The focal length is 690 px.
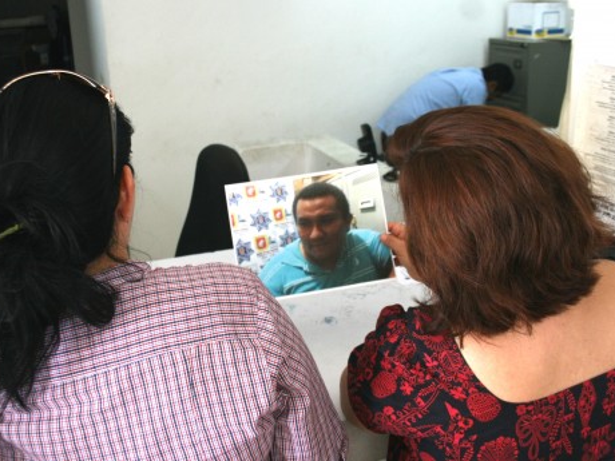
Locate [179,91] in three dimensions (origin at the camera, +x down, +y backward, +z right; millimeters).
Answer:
(-656, -3240, -603)

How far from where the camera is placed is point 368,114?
3731mm

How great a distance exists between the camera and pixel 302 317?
1416 millimetres

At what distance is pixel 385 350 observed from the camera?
0.94 metres

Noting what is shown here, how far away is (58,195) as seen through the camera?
0.70m

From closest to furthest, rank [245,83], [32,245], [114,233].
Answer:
1. [32,245]
2. [114,233]
3. [245,83]

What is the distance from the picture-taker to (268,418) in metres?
0.83

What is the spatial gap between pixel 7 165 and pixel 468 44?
352cm

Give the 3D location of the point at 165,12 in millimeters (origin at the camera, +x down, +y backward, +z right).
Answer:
(-982, -3093, -642)

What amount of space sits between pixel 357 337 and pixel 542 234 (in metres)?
0.57

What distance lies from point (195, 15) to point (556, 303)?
2655 millimetres

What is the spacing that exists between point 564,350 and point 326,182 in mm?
663

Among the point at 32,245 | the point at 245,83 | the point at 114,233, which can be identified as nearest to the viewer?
the point at 32,245

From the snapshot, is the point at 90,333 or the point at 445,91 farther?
the point at 445,91

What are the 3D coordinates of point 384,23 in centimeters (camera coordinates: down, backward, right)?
(-107, -357, 40)

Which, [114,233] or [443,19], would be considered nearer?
[114,233]

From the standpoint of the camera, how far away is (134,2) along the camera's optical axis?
119 inches

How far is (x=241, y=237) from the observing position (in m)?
1.41

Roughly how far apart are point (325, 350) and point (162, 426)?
556mm

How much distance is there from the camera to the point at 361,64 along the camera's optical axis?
361 cm

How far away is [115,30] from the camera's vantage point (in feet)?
9.90

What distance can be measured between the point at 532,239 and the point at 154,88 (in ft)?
8.59

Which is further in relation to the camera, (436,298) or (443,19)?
(443,19)
